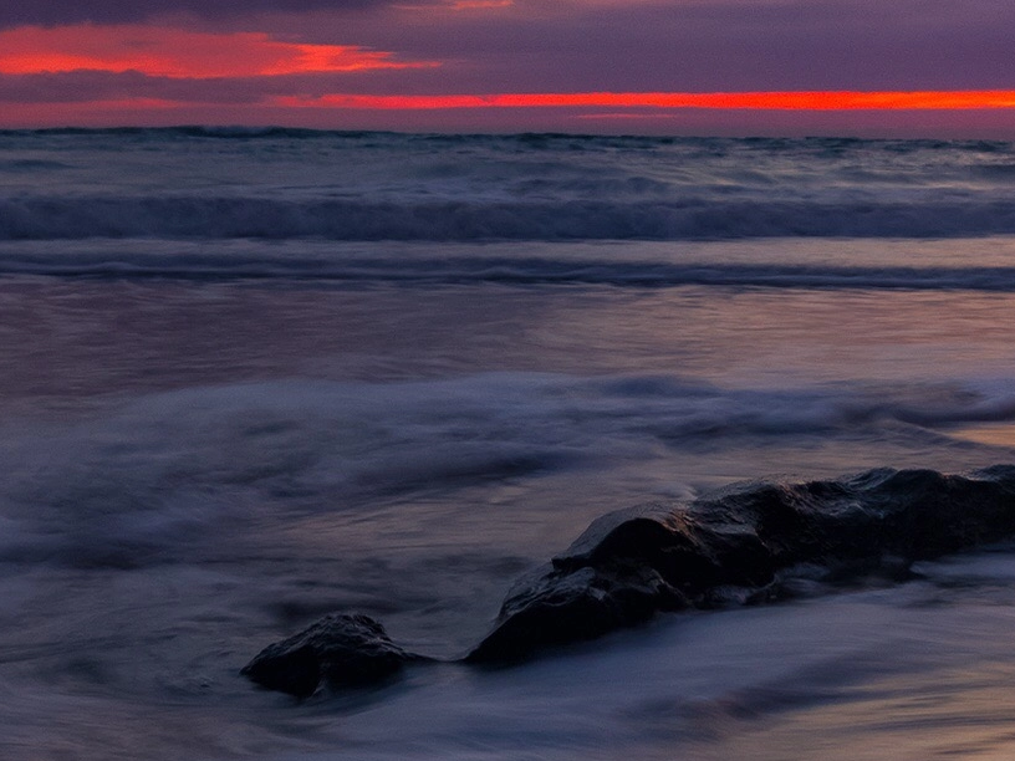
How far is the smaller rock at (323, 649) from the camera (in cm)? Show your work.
Edges: (248, 678), (409, 651)
True size ~ 31.6 cm
Size in the image = sqrt((409 - 248)**2 + (678 - 651)**2) = 163 px
Focal length ~ 1620 px
Depth = focal length * true size / size in the image = 1620 * 31.6 / 163 = 314.1 cm
